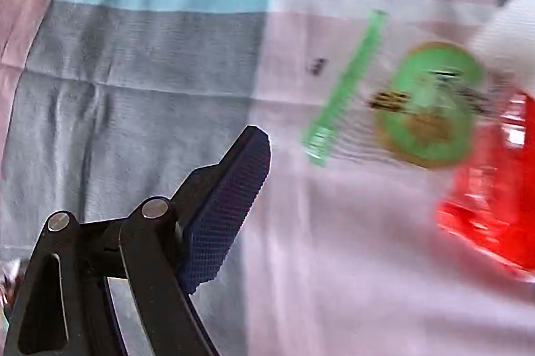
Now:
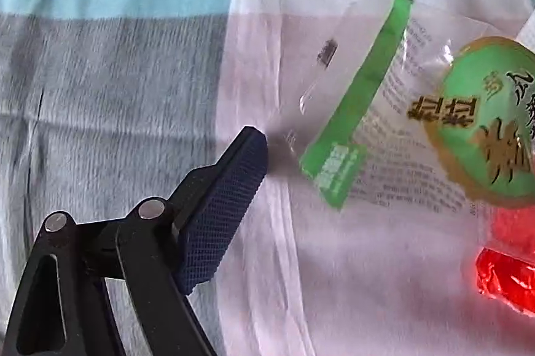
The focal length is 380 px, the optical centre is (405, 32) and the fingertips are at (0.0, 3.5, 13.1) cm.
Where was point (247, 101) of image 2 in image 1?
[280, 74]
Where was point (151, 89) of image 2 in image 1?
[205, 63]
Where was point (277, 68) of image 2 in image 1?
[303, 52]
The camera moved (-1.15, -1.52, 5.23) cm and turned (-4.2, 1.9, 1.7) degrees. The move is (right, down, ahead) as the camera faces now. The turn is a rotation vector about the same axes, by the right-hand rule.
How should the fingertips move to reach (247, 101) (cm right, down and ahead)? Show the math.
Same point in image 1: (280, 74)
Lens distortion: noticeable, but triangulation still works here
Without the rotation = (280, 74) rotated by (4.2, -1.9, -1.7) degrees = (268, 50)
Disparity in y = 50 - 101 = -51 px
Pixels from centre = 50 - 32 = 18 px
Depth = (focal length * move down - pixels from centre * move ahead) / disparity = (380 * (-1.52) - 18 * 5.23) / (-51) = (-577.6 - 94.14) / (-51) = -671.74 / (-51) = 13.2 cm
Right of the camera ~ -5.9 cm
Down from the camera ~ 2.6 cm
Offset = (right, down, depth) - fingertips = (-5.9, 2.6, 13.2) - (0.0, 3.5, 13.1) = (-5.9, -0.9, 0.1) cm
Between the fingers? no
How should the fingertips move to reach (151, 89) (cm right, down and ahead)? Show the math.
Same point in image 1: (205, 63)
Lens distortion: too large to triangulate
Depth ~ 11.8 cm
Right of the camera ~ -9.5 cm
Down from the camera ~ 2.1 cm
Offset = (right, down, depth) - fingertips = (-9.5, 2.1, 11.8) - (0.0, 3.5, 13.1) = (-9.5, -1.4, -1.3) cm
Between the fingers? no
